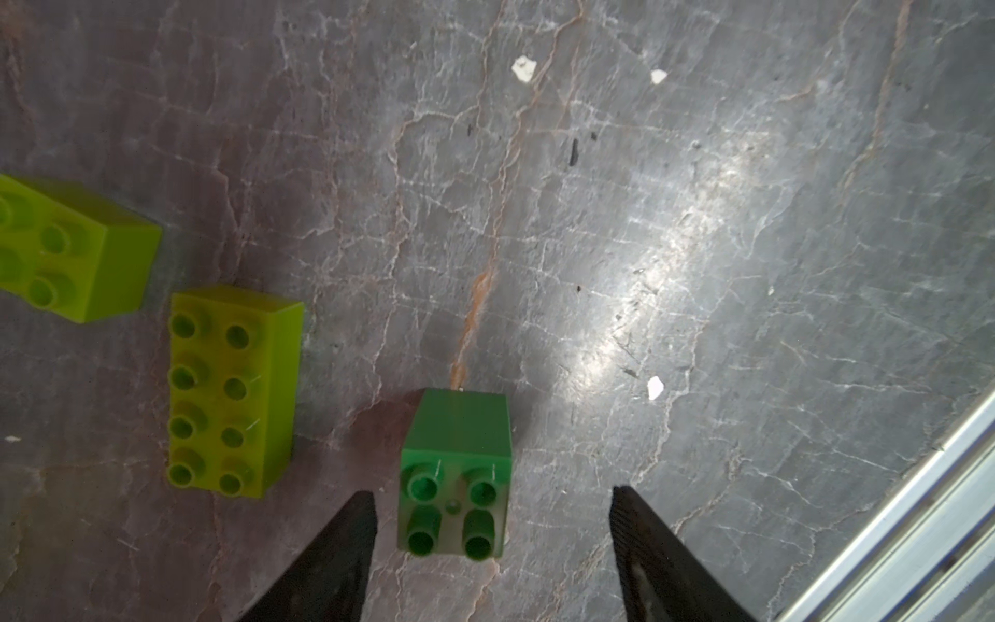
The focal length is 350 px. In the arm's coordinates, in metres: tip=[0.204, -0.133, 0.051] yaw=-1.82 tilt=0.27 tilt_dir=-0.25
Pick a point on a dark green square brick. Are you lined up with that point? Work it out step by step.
Dark green square brick: pixel (454, 474)
Spot straight below the gripper: (494, 501)
Offset right in the picture: about -0.011 m
Offset up in the picture: about 0.007 m
Picture right, in the arm's axes = (cos(yaw), sin(yaw)) = (cos(-1.82), sin(-1.82)) = (-0.247, -0.969)
Picture up, in the arm's axes = (-sin(yaw), cos(yaw)) = (0.969, -0.247)
Move = offset right * picture right + offset up * picture up = -0.011 * (-0.247, -0.969) + 0.007 * (0.969, -0.247) = (0.009, 0.009) m
Target = tip + move = (0.204, -0.133) + (0.009, 0.009) = (0.213, -0.124) m
Length of the move = sqrt(0.009^2 + 0.009^2) = 0.013 m
Lined up (within 0.02 m)? 0.013 < 0.02, so yes
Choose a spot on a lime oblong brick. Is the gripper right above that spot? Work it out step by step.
Lime oblong brick: pixel (230, 387)
Spot straight below the gripper: (494, 501)
Offset right in the picture: about -0.083 m
Offset up in the picture: about 0.024 m
Picture right, in the arm's axes = (cos(yaw), sin(yaw)) = (cos(-1.82), sin(-1.82)) = (-0.247, -0.969)
Picture up, in the arm's axes = (-sin(yaw), cos(yaw)) = (0.969, -0.247)
Move = offset right * picture right + offset up * picture up = -0.083 * (-0.247, -0.969) + 0.024 * (0.969, -0.247) = (0.044, 0.074) m
Target = tip + move = (0.204, -0.133) + (0.044, 0.074) = (0.248, -0.059) m
Length of the move = sqrt(0.044^2 + 0.074^2) = 0.086 m
Lined up (within 0.02 m)? 0.086 >= 0.02, so no
